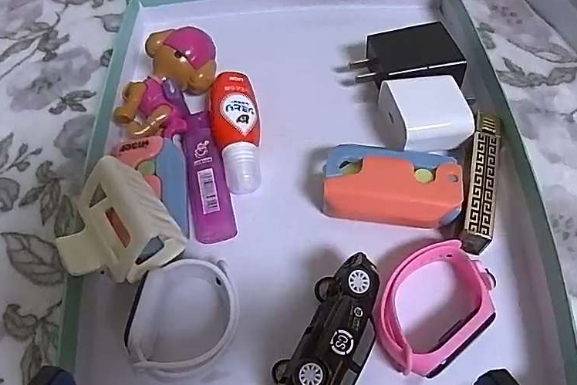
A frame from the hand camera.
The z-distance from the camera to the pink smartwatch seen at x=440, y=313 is 21.4 centimeters.
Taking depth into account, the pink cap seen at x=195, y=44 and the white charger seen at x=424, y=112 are 13.5 centimeters apart.
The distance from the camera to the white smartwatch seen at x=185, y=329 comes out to 22.2 centimeters.
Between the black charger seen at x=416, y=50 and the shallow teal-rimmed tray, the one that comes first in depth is the shallow teal-rimmed tray.
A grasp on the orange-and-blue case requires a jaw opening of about 3.7 centimeters.
